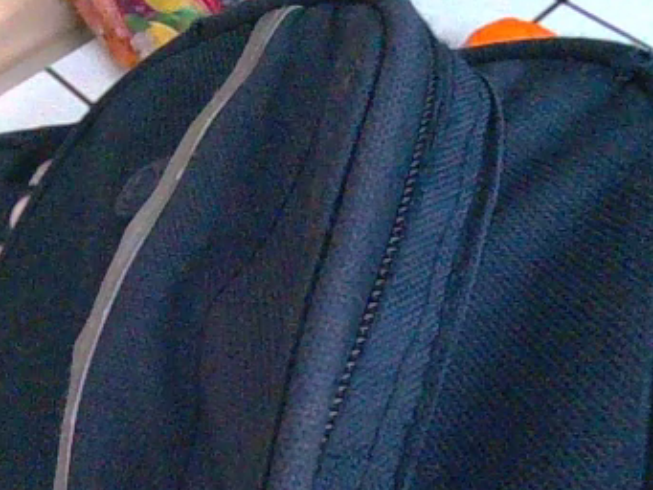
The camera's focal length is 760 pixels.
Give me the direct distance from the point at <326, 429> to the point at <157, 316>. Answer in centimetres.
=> About 5.1 centimetres apart.
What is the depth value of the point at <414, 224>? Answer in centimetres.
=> 10.1 centimetres, roughly.
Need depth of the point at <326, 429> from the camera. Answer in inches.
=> That's 3.5 inches.
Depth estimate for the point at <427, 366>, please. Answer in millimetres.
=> The depth is 104 millimetres.
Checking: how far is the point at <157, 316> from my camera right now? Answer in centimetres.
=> Estimated at 12.9 centimetres.
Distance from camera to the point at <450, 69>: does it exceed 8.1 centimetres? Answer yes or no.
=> yes
